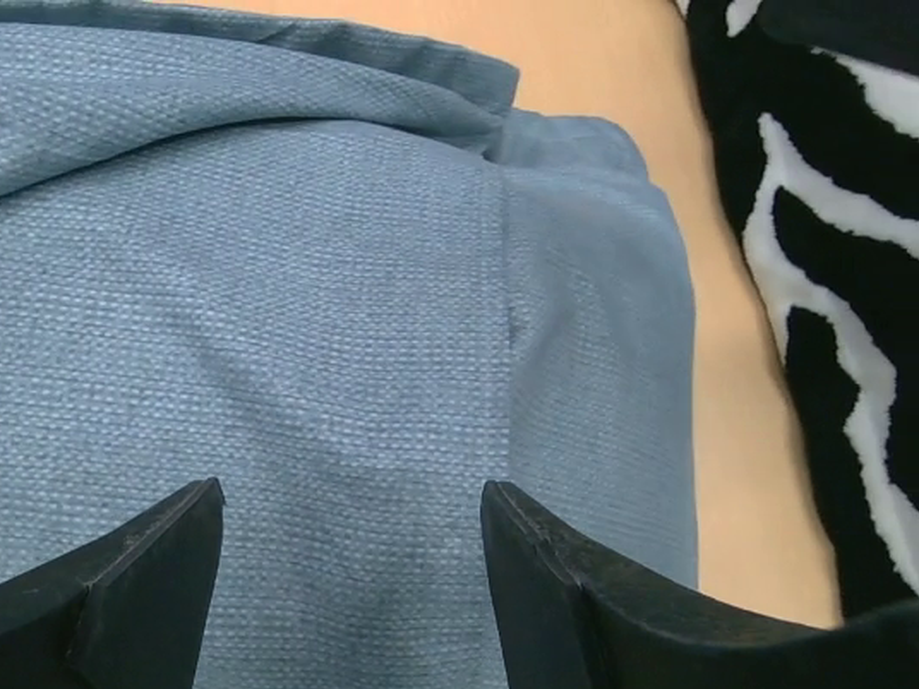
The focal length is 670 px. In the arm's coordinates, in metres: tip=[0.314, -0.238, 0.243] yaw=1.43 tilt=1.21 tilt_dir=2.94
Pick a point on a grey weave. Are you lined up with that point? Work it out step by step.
Grey weave: at (150, 249)
Spot straight below the gripper: (337, 521)
Gap right in the picture ≈ -0.055 m
Gap up in the picture ≈ 0.075 m
Picture right, in the arm's axes = (cos(yaw), sin(yaw)) = (cos(1.43), sin(1.43)) = (0.140, 0.990)
Picture up, in the arm's axes = (-sin(yaw), cos(yaw)) = (-0.990, 0.140)
Move = gap right × picture right + gap up × picture up = -0.055 × (0.140, 0.990) + 0.075 × (-0.990, 0.140) = (-0.082, -0.044) m
New position = tip + move = (0.314, -0.238) + (-0.082, -0.044) = (0.232, -0.282) m
Length of the move = √((-0.082)² + (-0.044)²) = 0.093 m
Lined up (within 0.02 m)? 0.093 ≥ 0.02, so no
